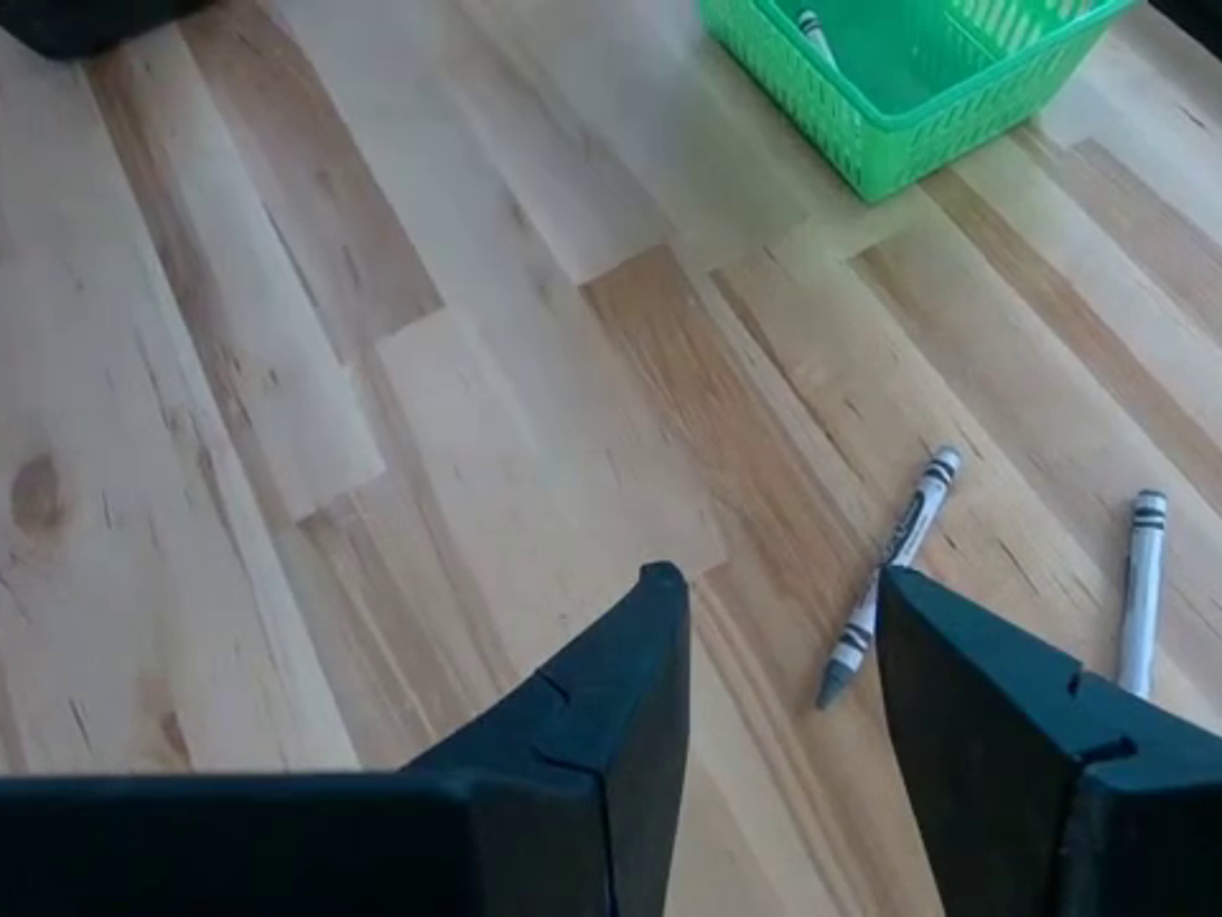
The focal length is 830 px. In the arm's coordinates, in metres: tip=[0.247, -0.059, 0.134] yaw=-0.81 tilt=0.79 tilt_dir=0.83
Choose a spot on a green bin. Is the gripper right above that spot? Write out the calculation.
Green bin: pixel (945, 59)
Going straight down, the gripper lands at: (788, 729)
Gap right in the picture ~ 0.072 m
Gap up in the picture ~ 0.259 m
Picture right, in the arm's axes = (cos(yaw), sin(yaw)) = (cos(-0.81), sin(-0.81)) = (0.689, -0.724)
Picture up, in the arm's axes = (-sin(yaw), cos(yaw)) = (0.724, 0.689)
Move = gap right * picture right + gap up * picture up = 0.072 * (0.689, -0.724) + 0.259 * (0.724, 0.689) = (0.237, 0.126) m
New position = tip + move = (0.247, -0.059) + (0.237, 0.126) = (0.484, 0.067) m
Length of the move = sqrt(0.237**2 + 0.126**2) = 0.268 m
Lined up (within 0.02 m)? 0.268 >= 0.02, so no
